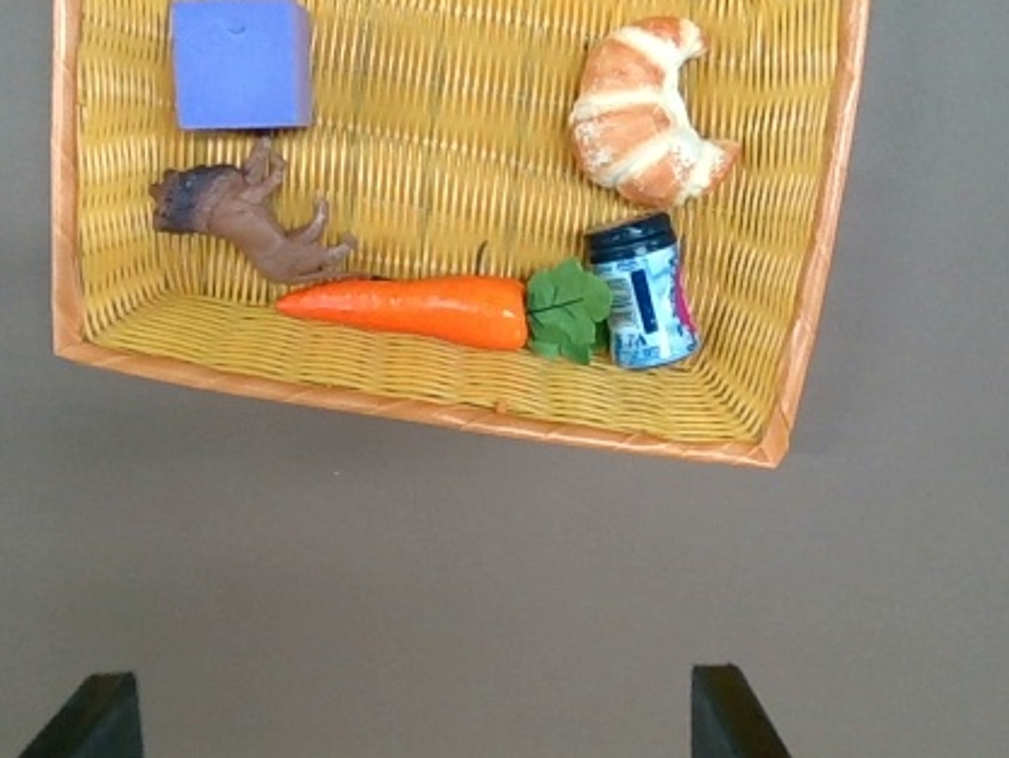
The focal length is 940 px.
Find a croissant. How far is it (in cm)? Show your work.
Pixel: (640, 148)
Endpoints: (618, 31), (676, 205)
Size in the image = √((676 − 618)² + (205 − 31)²) = 183 px
True size ≈ 9.4 cm
Depth = focal length × true size / size in the image = 940 × 9.4 / 183 = 48.3 cm
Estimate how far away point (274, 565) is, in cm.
57.0
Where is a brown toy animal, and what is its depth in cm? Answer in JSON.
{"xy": [216, 202], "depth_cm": 50.0}
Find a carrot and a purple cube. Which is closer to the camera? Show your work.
Carrot: pixel (468, 311), depth ≈ 50.9 cm
Purple cube: pixel (243, 47), depth ≈ 45.6 cm
Compare the depths: 45.6 < 50.9
Answer: purple cube
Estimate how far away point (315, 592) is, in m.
0.573
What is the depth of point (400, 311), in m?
0.516
